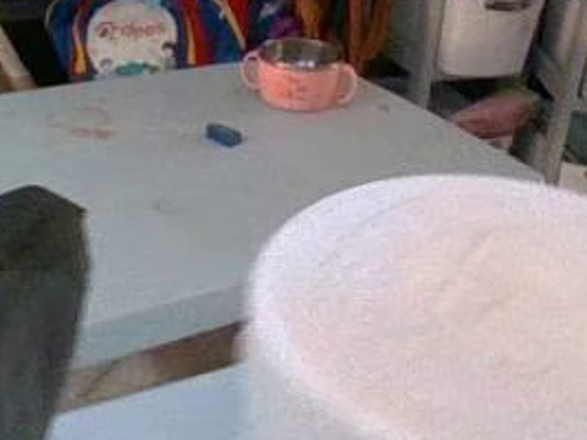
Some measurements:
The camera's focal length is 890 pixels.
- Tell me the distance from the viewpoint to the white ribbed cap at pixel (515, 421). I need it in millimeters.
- Its depth is about 58 mm.
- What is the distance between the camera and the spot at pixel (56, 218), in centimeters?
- Its depth is about 9.0 cm.
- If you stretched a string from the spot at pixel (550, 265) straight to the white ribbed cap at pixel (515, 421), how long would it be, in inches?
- It comes to 0.6 in.
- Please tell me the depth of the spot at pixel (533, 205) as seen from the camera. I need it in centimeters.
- It's roughly 7.5 cm from the lens.
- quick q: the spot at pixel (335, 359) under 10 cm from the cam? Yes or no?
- yes
